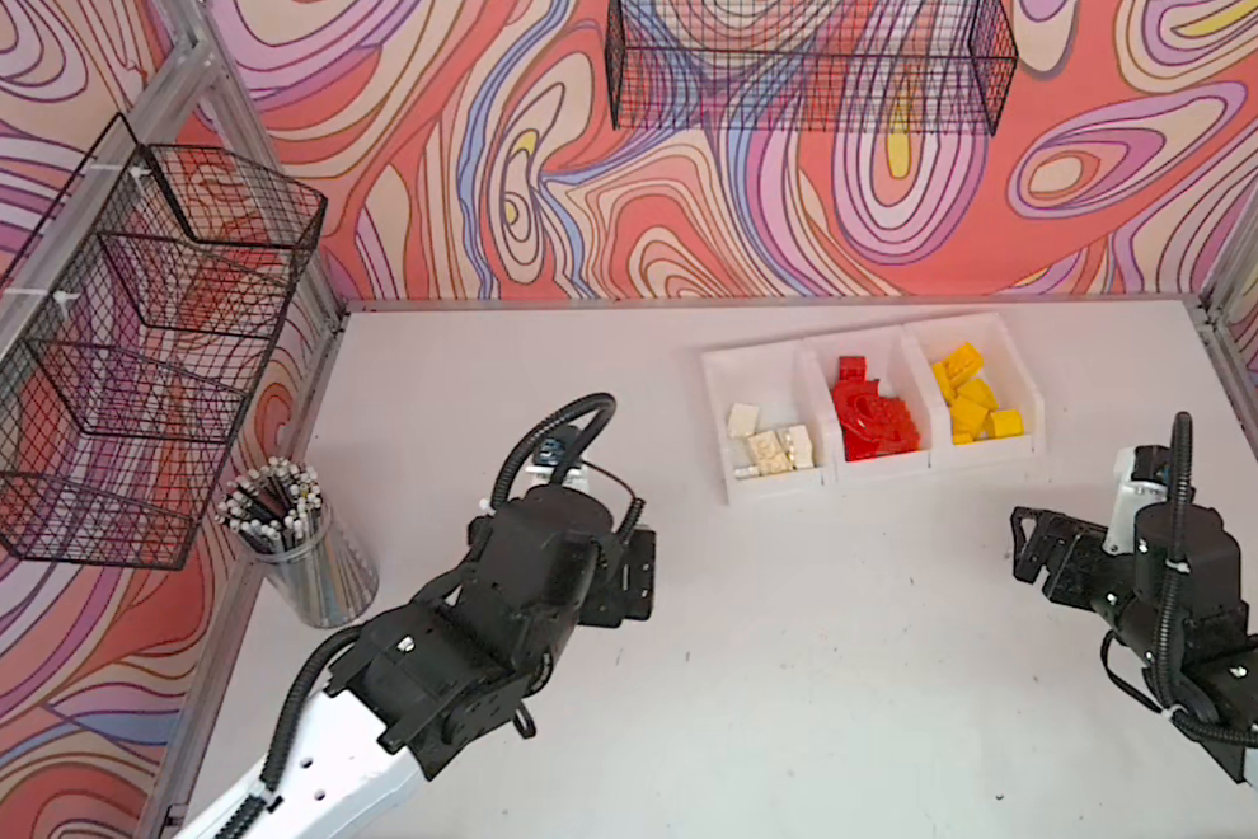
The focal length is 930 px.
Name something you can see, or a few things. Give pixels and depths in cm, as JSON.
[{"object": "white lego brick held", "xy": [768, 451], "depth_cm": 106.8}, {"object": "metal cup of pens", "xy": [277, 510], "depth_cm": 85.4}]
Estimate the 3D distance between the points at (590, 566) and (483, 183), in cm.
72.3
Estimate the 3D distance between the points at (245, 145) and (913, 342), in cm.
80.1
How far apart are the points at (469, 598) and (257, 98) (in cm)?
76.8
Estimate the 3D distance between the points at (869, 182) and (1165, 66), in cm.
35.3
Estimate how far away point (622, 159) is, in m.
1.132
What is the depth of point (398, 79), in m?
1.043
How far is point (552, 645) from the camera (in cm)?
56.8
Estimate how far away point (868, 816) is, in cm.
82.8
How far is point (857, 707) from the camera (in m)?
0.892
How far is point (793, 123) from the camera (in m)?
1.106
